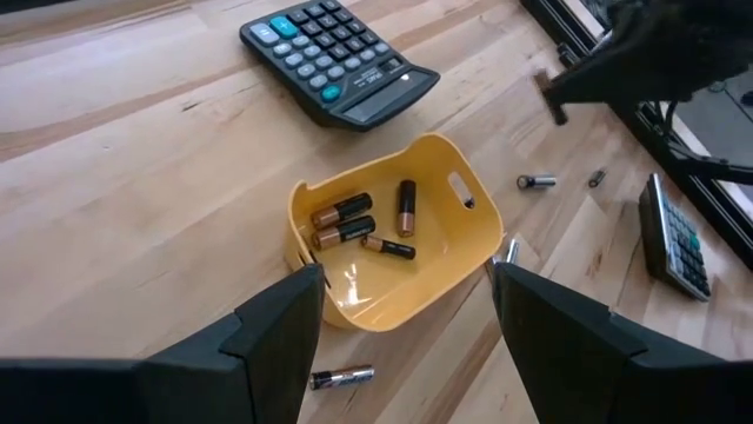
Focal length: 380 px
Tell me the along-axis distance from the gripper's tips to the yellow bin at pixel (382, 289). Roughly 6.3 inches.
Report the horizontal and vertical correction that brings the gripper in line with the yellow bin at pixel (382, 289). 0.3 inches to the left and 3.9 inches down.
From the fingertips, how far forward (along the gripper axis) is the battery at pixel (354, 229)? Roughly 6.8 inches.
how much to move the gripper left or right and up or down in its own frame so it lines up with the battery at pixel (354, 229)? 1.2 inches to the left and 2.1 inches down.
